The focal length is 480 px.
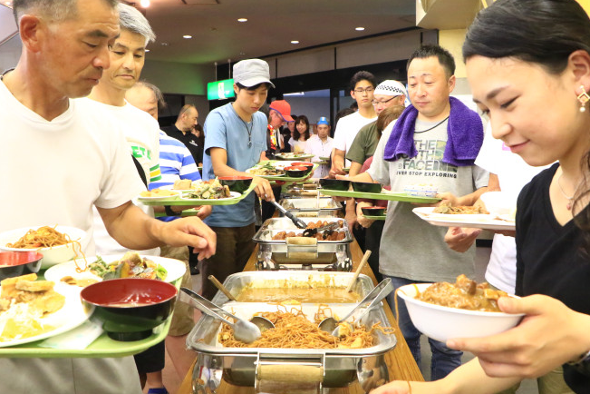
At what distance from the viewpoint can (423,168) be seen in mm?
2388

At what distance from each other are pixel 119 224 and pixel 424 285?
1.14m

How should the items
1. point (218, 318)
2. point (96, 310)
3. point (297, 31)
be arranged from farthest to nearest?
1. point (297, 31)
2. point (218, 318)
3. point (96, 310)

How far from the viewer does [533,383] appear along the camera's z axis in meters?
3.15

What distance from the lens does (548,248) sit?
1055 mm

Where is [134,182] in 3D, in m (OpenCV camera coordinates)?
(-0.57, -0.05, 1.70)

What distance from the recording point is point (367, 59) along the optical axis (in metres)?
10.6

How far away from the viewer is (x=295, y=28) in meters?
9.75

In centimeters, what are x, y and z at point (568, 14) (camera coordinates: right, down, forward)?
(54, -36, 94)

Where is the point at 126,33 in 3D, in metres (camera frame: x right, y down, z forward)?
(-0.75, -0.73, 2.15)

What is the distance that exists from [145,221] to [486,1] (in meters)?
3.67

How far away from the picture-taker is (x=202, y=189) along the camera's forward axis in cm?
238

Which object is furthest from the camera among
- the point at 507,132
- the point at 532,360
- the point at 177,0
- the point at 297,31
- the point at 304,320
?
the point at 297,31

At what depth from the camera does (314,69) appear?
1204cm

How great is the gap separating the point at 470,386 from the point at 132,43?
1954 millimetres

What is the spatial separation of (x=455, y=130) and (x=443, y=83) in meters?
0.25

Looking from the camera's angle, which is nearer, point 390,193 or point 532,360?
point 532,360

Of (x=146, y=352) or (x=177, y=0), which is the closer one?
(x=146, y=352)

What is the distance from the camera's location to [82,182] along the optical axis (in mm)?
1486

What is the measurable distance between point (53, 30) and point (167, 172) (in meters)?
2.00

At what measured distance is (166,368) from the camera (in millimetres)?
3430

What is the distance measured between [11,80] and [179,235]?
25.5 inches

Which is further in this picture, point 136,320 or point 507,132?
point 507,132
